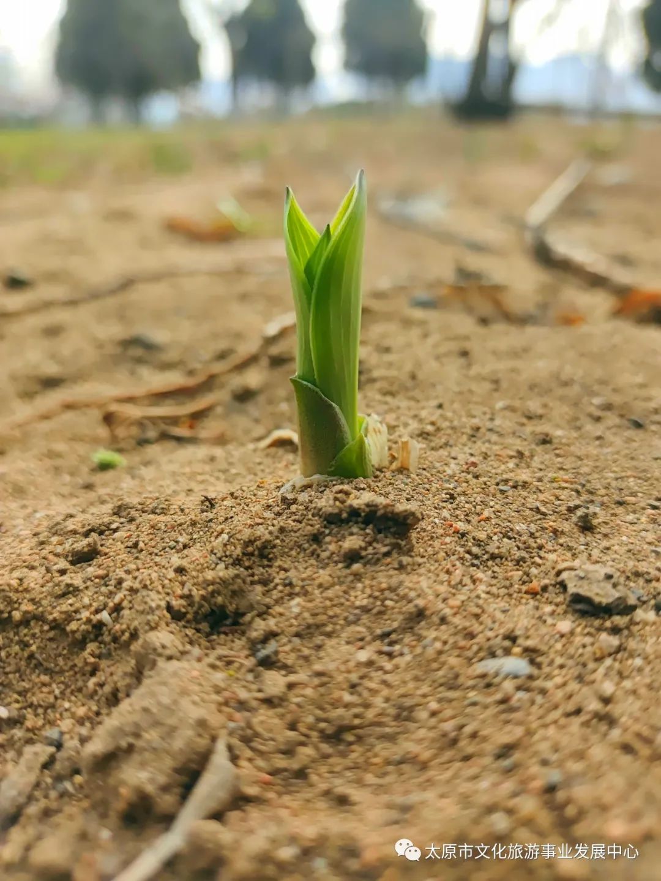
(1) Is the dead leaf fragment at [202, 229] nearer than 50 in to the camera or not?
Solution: Yes.
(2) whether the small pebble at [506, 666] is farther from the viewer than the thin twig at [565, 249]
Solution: No.
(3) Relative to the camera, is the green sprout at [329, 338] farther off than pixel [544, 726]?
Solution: Yes.
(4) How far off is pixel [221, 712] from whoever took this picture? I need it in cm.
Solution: Estimated at 17.0 cm.
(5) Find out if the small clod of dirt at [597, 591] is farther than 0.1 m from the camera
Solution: Yes.
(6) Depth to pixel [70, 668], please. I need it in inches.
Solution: 7.5 in.
